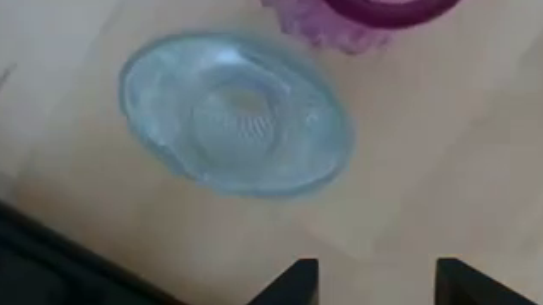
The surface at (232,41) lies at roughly 21.9 cm from the camera.
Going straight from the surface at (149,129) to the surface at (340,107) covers 7.7 cm.
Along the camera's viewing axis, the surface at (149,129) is 22.9 cm out.
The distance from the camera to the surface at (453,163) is 23.3 cm.
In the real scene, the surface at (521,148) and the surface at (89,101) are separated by 17.9 cm, point to point.
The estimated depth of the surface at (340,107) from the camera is 22.6 cm.
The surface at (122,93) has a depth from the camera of 22.5 cm.
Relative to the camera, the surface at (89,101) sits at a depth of 22.6 cm.
